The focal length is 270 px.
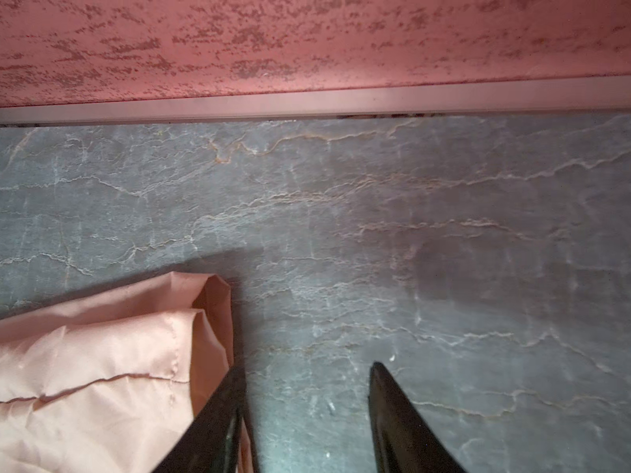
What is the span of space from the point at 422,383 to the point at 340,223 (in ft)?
0.315

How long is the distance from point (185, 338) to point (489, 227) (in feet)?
0.575

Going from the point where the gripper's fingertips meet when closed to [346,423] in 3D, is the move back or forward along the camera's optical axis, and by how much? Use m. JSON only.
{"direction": "forward", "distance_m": 0.059}

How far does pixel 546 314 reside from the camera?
0.473ft

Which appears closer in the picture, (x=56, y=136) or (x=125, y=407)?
(x=125, y=407)

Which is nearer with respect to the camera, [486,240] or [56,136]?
[486,240]

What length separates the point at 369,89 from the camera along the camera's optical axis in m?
0.190

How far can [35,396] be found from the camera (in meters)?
0.158

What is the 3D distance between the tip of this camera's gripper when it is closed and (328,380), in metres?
0.073

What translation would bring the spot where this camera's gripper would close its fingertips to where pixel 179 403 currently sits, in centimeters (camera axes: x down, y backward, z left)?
(3.2, -4.0, 6.4)

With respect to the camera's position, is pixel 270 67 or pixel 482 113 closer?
pixel 482 113

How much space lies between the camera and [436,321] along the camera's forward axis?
15.4 centimetres

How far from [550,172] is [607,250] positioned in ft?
0.149

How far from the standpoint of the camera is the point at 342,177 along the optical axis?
0.595 feet

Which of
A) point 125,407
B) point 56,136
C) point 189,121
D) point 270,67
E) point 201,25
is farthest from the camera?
point 56,136

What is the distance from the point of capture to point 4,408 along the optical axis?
0.524 ft

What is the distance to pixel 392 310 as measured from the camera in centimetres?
16.0

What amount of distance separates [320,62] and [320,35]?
0.022 meters

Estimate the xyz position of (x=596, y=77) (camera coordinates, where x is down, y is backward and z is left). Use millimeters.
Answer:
(-87, -162, -164)

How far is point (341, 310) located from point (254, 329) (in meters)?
0.059

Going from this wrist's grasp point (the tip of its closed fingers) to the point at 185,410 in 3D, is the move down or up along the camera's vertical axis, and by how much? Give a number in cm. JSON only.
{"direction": "down", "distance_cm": 3.5}

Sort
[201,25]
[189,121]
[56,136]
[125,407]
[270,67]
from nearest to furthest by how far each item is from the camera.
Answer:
[125,407] → [201,25] → [270,67] → [189,121] → [56,136]

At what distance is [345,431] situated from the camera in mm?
153

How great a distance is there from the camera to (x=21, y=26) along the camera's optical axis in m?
0.185

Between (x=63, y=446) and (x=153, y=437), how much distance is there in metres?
0.066

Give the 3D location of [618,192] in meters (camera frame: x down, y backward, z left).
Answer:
(-0.022, -0.148, -0.159)

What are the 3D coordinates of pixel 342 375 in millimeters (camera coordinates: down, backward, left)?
(76, -159, -16)
